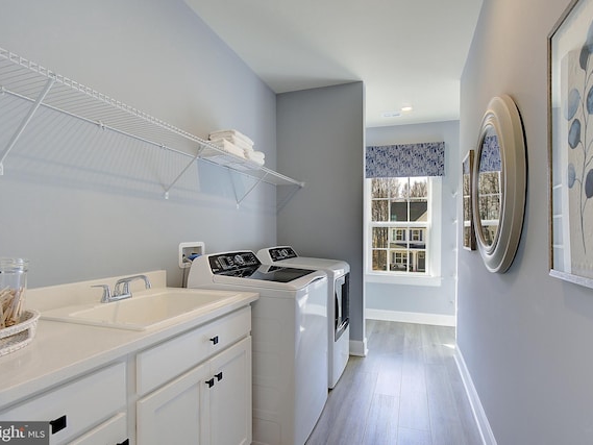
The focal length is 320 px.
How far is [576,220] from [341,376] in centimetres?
230

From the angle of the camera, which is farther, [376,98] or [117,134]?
[376,98]

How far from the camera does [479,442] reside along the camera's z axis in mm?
1798

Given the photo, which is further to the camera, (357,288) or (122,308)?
(357,288)

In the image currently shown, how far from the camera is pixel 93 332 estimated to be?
1031 millimetres

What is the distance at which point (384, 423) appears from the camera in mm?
2000

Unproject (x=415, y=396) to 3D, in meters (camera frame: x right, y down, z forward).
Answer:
(0.88, 1.29, 2.32)

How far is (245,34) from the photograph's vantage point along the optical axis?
2351 millimetres

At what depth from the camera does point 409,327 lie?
399cm

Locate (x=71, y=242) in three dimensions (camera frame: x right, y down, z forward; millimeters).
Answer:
(-946, 83, 1388)

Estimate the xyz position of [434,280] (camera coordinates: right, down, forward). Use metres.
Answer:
(1.82, 0.77, 4.12)

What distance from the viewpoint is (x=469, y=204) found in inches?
85.0

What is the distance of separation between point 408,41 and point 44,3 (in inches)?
86.4

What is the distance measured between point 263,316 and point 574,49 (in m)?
1.60

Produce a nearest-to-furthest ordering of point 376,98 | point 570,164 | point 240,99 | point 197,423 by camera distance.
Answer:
point 570,164 < point 197,423 < point 240,99 < point 376,98

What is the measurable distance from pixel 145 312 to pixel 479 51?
257 centimetres

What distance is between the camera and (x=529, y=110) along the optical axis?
114 centimetres

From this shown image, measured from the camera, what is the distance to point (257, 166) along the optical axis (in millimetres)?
2355

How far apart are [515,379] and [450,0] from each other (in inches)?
84.2

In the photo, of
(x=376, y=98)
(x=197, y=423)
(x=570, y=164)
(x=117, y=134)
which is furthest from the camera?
(x=376, y=98)

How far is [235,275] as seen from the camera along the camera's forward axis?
1.92 metres

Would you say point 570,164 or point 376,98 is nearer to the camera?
point 570,164

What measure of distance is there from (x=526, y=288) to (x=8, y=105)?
6.63 feet
